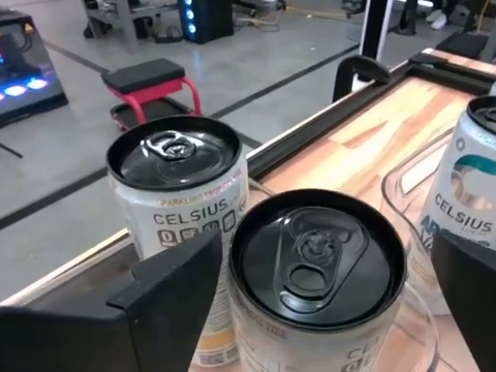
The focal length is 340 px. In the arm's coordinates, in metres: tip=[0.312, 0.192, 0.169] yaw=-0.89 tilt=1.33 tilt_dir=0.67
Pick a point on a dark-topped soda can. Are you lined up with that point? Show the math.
Dark-topped soda can: pixel (314, 257)
Spot straight below the gripper: (329, 247)
Offset right in the picture ≈ -0.005 m
Offset up in the picture ≈ -0.005 m
Picture right, in the arm's axes = (cos(yaw), sin(yaw)) = (cos(-0.89), sin(-0.89)) = (0.629, -0.777)
Picture up, in the arm's axes = (-sin(yaw), cos(yaw)) = (0.777, 0.629)
Move = offset right × picture right + offset up × picture up = -0.005 × (0.629, -0.777) + (-0.005) × (0.777, 0.629) = (-0.007, 0.001) m
Target = tip + move = (0.312, 0.192) + (-0.007, 0.001) = (0.305, 0.193) m
Length of the move = √((-0.007)² + 0.001²) = 0.007 m
Lined up (within 0.02 m)? 0.007 < 0.02, so yes
